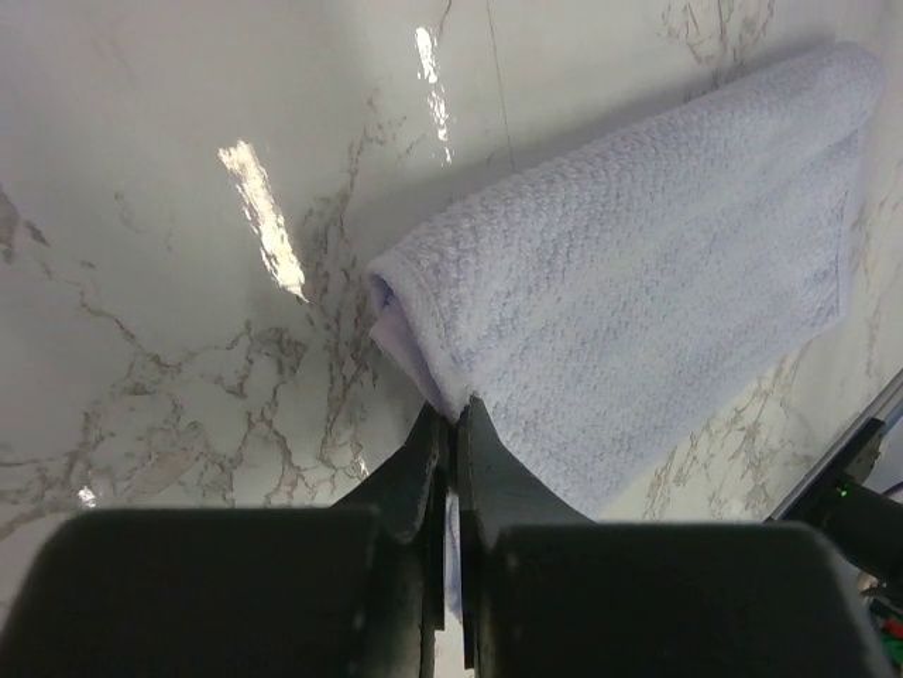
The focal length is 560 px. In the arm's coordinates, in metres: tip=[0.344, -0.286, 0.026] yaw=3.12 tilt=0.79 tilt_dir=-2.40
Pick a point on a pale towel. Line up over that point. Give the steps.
Pale towel: pixel (615, 286)
Going straight down, the gripper lands at: (422, 390)
Offset right in the picture ≈ 0.064 m
Offset up in the picture ≈ 0.023 m
Picture right, in the arm's axes = (cos(yaw), sin(yaw)) = (cos(3.12), sin(3.12)) = (-1.000, 0.022)
Picture up, in the arm's axes = (-sin(yaw), cos(yaw)) = (-0.022, -1.000)
Move = offset right × picture right + offset up × picture up = 0.064 × (-1.000, 0.022) + 0.023 × (-0.022, -1.000) = (-0.065, -0.022) m
New position = tip + move = (0.344, -0.286) + (-0.065, -0.022) = (0.279, -0.308) m
Distance to move = √((-0.065)² + (-0.022)²) = 0.069 m
Lined up before moving (within 0.02 m)? 0.069 ≥ 0.02, so no
